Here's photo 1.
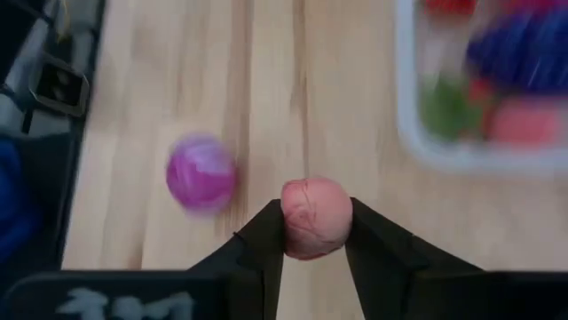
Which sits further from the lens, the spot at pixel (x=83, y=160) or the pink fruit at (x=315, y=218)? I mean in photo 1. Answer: Depth comparison of the pink fruit at (x=315, y=218) and the spot at pixel (x=83, y=160): the farther is the spot at pixel (x=83, y=160).
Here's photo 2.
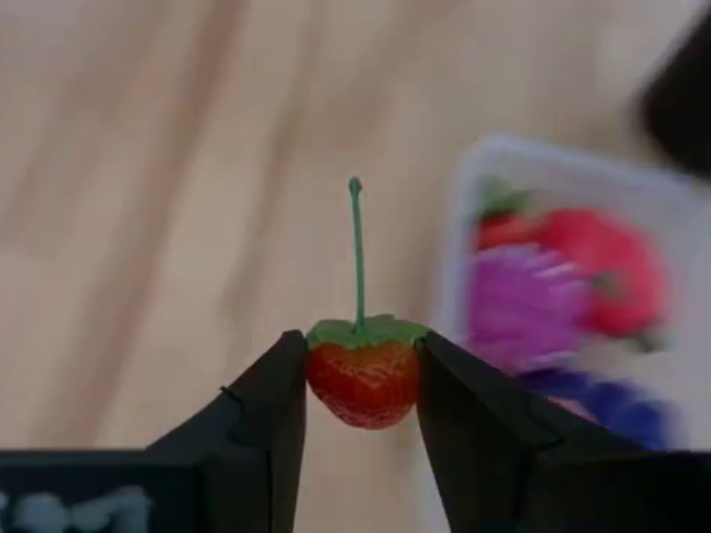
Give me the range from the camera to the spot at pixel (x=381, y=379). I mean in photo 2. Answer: The z-distance from the camera to the spot at pixel (x=381, y=379) is 9.6 centimetres.
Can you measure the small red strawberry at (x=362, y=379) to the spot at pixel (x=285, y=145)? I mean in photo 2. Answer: Straight-line distance, the small red strawberry at (x=362, y=379) to the spot at pixel (x=285, y=145): 18.7 centimetres.
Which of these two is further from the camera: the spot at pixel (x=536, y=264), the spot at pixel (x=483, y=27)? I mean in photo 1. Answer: Between the spot at pixel (x=483, y=27) and the spot at pixel (x=536, y=264), the one that lies farther from the camera is the spot at pixel (x=483, y=27).
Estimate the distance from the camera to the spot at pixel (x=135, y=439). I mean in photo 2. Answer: From the lens, the spot at pixel (x=135, y=439) is about 18.9 centimetres away.
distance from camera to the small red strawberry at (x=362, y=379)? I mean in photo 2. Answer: From where the picture was taken, the small red strawberry at (x=362, y=379) is about 9.6 centimetres away.
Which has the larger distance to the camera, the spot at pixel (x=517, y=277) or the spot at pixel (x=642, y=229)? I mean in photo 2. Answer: Of the spot at pixel (x=517, y=277) and the spot at pixel (x=642, y=229), the more remote from the camera is the spot at pixel (x=642, y=229).
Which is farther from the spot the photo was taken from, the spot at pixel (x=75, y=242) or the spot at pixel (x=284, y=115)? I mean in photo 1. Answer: Seen from the camera, of the spot at pixel (x=75, y=242) and the spot at pixel (x=284, y=115) the further one is the spot at pixel (x=75, y=242).
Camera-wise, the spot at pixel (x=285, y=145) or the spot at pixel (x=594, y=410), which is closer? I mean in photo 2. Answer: Between the spot at pixel (x=285, y=145) and the spot at pixel (x=594, y=410), the one more in the foreground is the spot at pixel (x=594, y=410).
